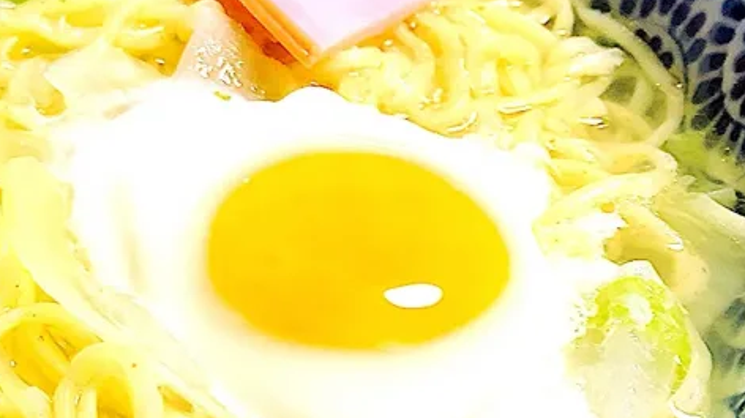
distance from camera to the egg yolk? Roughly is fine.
Approximately 23 centimetres.

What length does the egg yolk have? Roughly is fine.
Approximately 4 centimetres.

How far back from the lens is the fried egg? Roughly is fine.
Approximately 23 centimetres.

